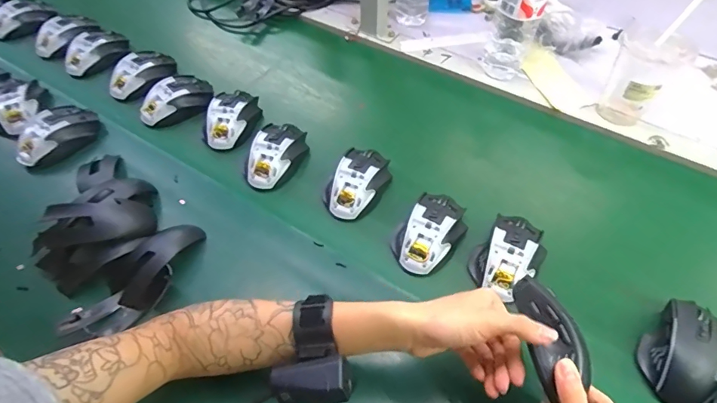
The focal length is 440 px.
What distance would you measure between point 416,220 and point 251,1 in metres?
0.611

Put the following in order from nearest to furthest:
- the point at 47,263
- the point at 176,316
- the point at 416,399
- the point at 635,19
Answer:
the point at 176,316
the point at 416,399
the point at 47,263
the point at 635,19

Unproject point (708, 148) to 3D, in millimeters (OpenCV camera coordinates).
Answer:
(513, -78, 653)

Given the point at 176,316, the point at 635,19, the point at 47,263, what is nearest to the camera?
the point at 176,316

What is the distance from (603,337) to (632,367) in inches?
1.51

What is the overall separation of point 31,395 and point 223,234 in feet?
1.060

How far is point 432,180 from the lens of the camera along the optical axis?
644mm

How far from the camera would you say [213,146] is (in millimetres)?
669

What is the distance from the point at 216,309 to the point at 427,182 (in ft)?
1.139

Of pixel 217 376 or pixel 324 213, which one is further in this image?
pixel 324 213

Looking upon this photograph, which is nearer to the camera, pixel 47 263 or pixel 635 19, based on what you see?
pixel 47 263

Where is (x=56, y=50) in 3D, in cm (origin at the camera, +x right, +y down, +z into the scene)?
(-55.6, -27.9, 82.0)

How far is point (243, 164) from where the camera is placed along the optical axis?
2.101ft

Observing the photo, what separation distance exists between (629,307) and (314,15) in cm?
74.1

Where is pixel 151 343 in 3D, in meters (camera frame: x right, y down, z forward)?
(-0.180, 0.124, 0.387)

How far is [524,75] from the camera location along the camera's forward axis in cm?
74.9

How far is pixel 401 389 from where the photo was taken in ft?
1.577

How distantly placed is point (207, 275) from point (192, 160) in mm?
197

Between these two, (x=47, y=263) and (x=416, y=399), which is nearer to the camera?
(x=416, y=399)

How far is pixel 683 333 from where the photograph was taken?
17.80 inches

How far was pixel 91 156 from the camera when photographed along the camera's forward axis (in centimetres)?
65.0

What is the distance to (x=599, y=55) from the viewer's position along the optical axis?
0.782 meters

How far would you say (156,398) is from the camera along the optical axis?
42.3 cm
